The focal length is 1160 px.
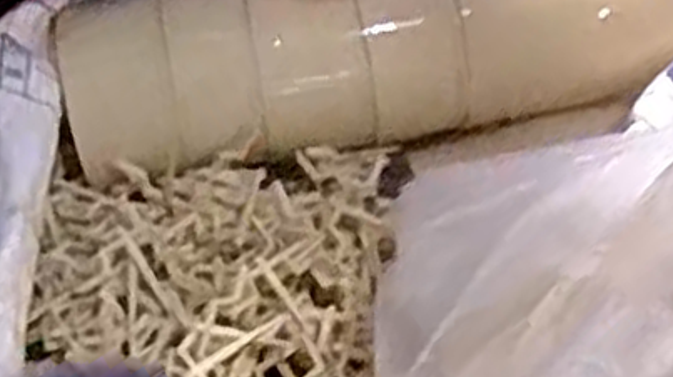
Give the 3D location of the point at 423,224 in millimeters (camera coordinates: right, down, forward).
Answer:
(52, 21, 694)

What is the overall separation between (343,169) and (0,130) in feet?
0.842

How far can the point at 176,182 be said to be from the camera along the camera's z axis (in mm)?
832

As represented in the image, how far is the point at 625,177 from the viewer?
689 millimetres

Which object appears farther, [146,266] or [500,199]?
[146,266]

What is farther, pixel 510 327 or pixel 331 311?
pixel 331 311

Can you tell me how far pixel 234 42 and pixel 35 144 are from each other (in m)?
0.174

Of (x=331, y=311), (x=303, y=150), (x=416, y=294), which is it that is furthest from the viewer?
(x=303, y=150)

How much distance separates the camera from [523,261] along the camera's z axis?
656 mm

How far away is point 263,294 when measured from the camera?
29.87 inches

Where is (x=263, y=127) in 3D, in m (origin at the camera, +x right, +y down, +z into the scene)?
(-0.054, -0.045, 0.850)

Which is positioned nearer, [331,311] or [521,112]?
[331,311]

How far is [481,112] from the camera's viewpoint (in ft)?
2.906

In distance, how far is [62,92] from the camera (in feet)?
2.703

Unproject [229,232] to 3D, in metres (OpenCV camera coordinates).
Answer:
(-0.074, 0.030, 0.796)

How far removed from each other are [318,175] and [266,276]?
119 mm

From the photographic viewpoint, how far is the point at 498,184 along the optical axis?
0.688 meters

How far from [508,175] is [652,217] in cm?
9.6

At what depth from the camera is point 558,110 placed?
2.919ft

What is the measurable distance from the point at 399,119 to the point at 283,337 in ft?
0.713

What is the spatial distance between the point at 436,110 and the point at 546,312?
0.268 m

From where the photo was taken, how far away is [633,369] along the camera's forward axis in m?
0.588

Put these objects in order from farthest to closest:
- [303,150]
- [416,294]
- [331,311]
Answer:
[303,150] > [331,311] > [416,294]
